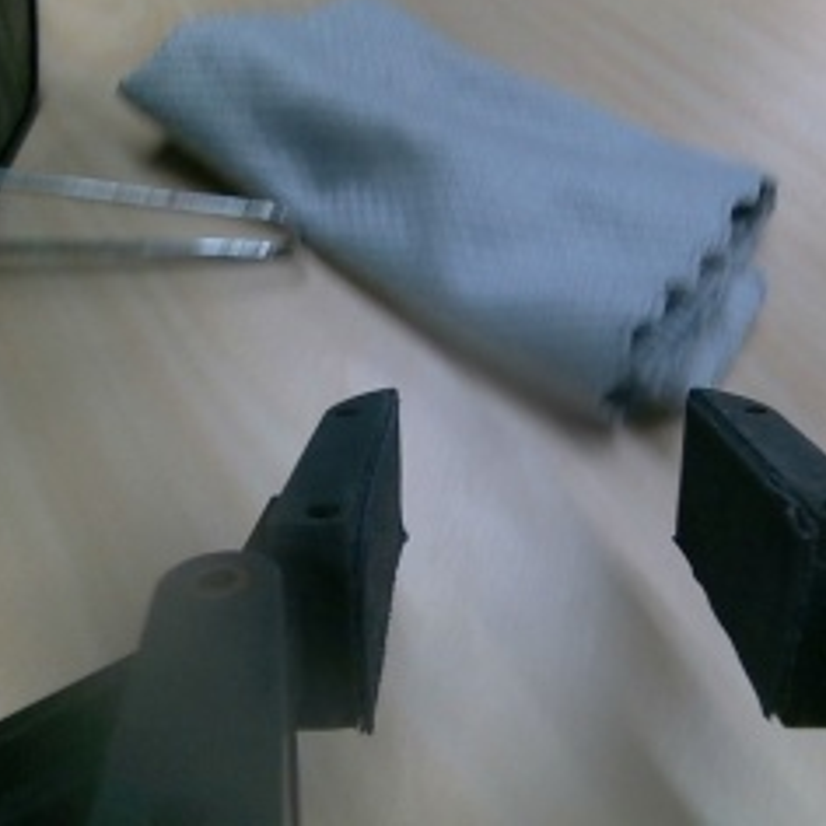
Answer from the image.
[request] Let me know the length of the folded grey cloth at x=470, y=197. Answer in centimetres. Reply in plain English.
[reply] 15.2 centimeters or so.
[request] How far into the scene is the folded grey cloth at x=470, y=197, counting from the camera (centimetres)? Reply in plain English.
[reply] Looks like 16.9 centimeters.
